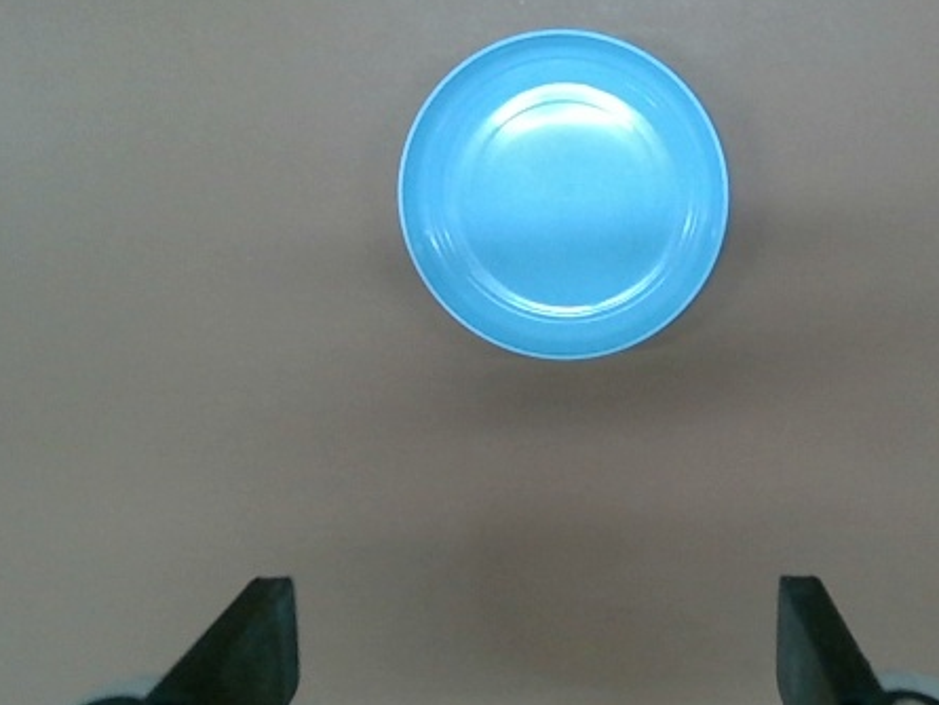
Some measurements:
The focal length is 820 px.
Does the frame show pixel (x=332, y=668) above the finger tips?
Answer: No.
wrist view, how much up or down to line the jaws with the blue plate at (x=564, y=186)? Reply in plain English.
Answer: Go 9.3 cm up.
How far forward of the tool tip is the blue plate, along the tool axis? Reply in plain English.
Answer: Roughly 35.4 cm.
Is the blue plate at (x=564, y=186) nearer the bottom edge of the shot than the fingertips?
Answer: No.
